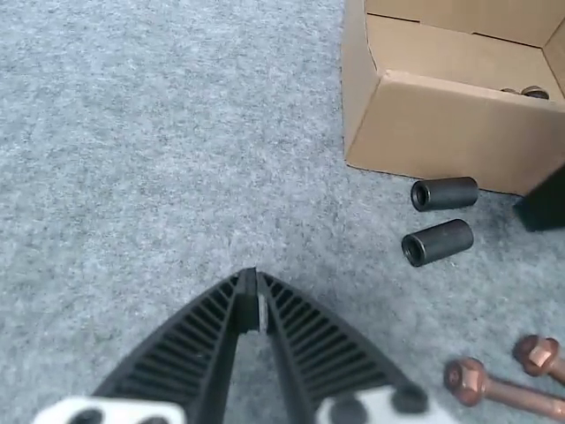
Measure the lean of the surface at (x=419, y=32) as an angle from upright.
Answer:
around 89 degrees
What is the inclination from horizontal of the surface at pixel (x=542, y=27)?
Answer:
around 87 degrees
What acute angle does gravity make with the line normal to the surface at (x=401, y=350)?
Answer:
around 0 degrees
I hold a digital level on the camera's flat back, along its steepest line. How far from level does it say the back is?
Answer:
around 35 degrees
